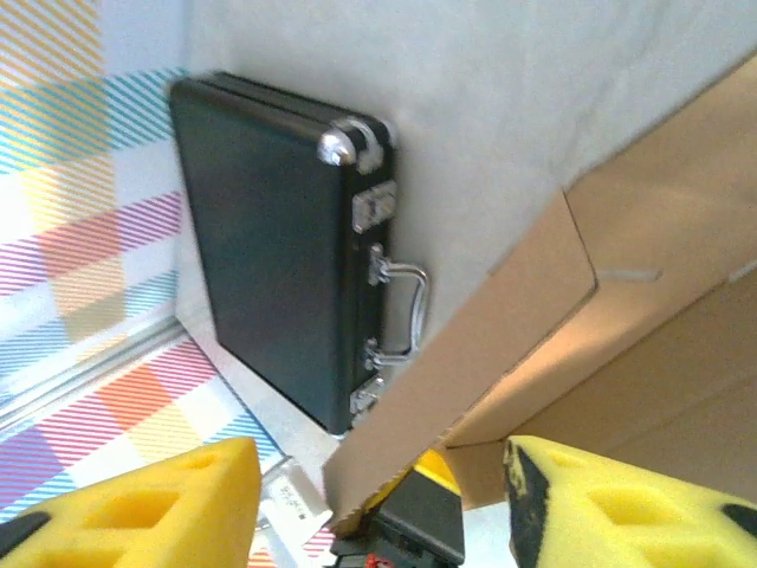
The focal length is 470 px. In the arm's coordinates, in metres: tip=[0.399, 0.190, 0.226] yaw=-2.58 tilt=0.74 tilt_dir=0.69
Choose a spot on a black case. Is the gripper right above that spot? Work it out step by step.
Black case: pixel (290, 172)
Going straight down, the gripper lands at: (537, 313)
Error right in the picture ≈ -0.207 m
Error up in the picture ≈ -0.017 m (measured parallel to the ground, though from here the point appears above the landing spot)
Picture right, in the arm's axes = (cos(yaw), sin(yaw)) = (cos(-2.58), sin(-2.58)) = (-0.846, -0.533)
Picture up, in the arm's axes = (-sin(yaw), cos(yaw)) = (0.533, -0.846)
Move = error right × picture right + error up × picture up = -0.207 × (-0.846, -0.533) + (-0.017) × (0.533, -0.846) = (0.166, 0.125) m
Target = tip + move = (0.399, 0.190) + (0.166, 0.125) = (0.565, 0.315) m
Distance to move = √(0.166² + 0.125²) = 0.208 m
Lined up (within 0.02 m)? 0.208 ≥ 0.02, so no
